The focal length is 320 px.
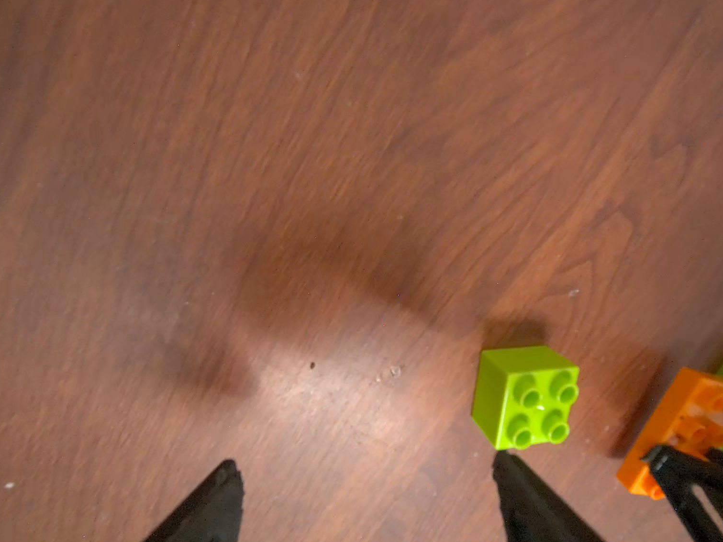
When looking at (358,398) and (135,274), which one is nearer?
(135,274)

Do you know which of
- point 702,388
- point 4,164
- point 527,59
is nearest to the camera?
point 4,164

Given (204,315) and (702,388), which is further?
(702,388)

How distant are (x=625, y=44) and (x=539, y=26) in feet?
0.118

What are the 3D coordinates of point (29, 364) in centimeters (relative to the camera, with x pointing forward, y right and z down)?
(10.3, -10.3, 2.8)

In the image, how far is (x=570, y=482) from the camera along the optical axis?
0.539 feet

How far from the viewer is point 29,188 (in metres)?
0.093

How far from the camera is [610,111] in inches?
4.77

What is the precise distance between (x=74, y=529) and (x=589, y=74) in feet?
0.801

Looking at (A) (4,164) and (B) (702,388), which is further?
(B) (702,388)

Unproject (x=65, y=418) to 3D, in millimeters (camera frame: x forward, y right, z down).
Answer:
(108, -98, 46)

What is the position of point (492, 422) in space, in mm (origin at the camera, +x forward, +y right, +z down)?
(125, 53, 57)

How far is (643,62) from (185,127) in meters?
0.161

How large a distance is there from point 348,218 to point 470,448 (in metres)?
0.115

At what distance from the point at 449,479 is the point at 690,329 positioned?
0.141m

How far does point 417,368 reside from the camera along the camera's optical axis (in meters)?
0.130

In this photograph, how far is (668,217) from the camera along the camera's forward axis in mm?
137

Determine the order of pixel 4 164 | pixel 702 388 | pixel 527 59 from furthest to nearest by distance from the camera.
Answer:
pixel 702 388 → pixel 527 59 → pixel 4 164

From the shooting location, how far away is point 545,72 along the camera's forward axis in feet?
0.372

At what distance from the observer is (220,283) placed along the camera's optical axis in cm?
10.8

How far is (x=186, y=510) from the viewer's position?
7.1 cm

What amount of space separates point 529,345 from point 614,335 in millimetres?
45

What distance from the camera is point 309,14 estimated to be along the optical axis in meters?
0.096
